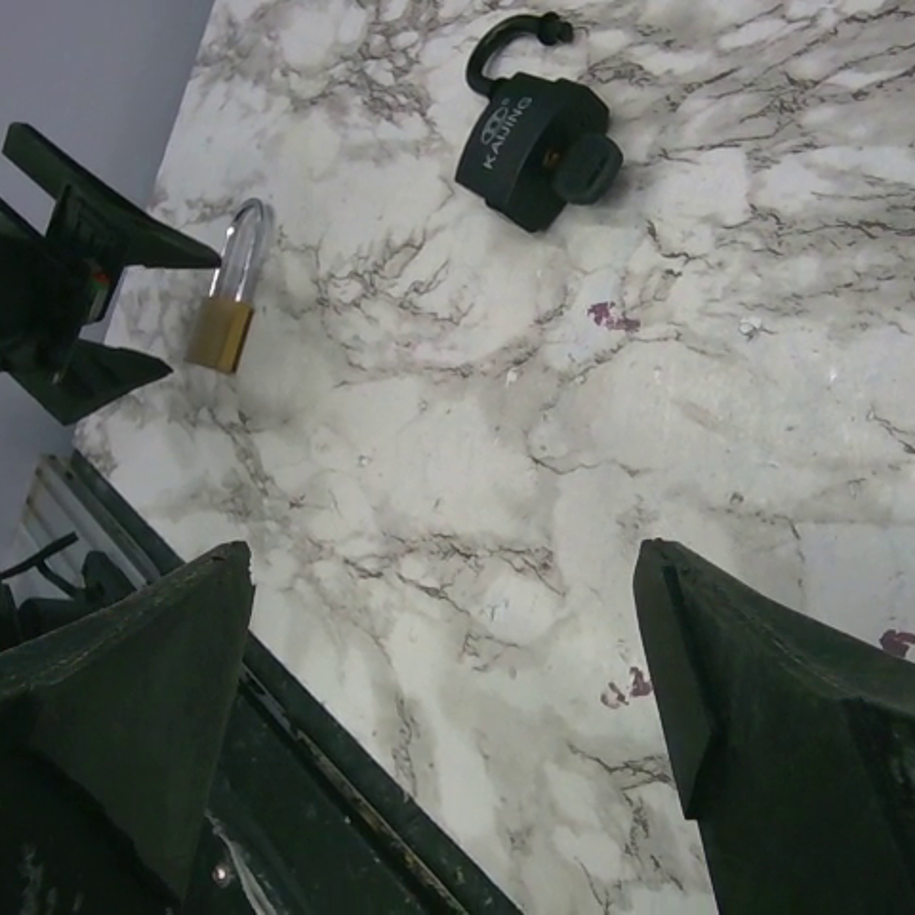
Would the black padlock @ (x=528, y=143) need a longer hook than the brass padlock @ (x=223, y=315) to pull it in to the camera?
no
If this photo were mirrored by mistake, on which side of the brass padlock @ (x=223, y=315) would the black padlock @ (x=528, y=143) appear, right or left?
left
